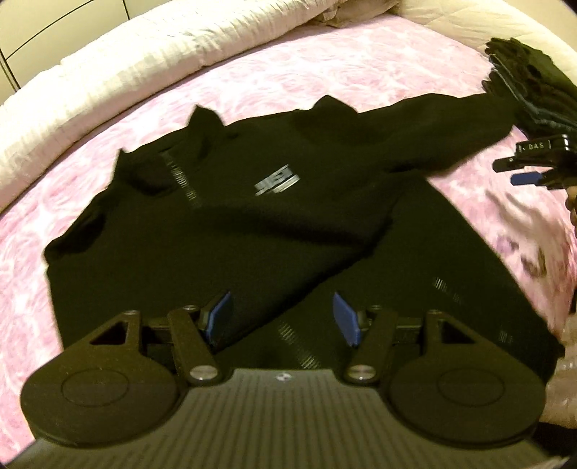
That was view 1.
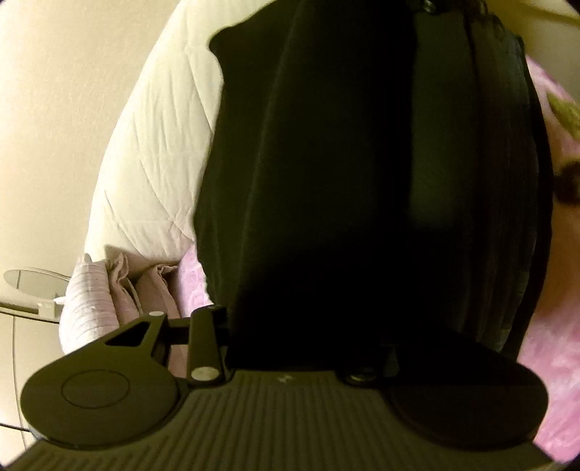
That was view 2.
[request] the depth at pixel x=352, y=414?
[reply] Estimated at 51 mm.
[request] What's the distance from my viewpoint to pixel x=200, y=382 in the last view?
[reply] I'd say 62 mm.
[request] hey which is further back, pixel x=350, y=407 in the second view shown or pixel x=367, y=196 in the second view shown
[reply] Pixel x=367, y=196 in the second view shown, by depth.
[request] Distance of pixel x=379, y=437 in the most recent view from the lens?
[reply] It's about 43 mm away.
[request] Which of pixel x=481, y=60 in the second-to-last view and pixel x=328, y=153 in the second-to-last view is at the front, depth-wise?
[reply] Pretty sure it's pixel x=328, y=153 in the second-to-last view.
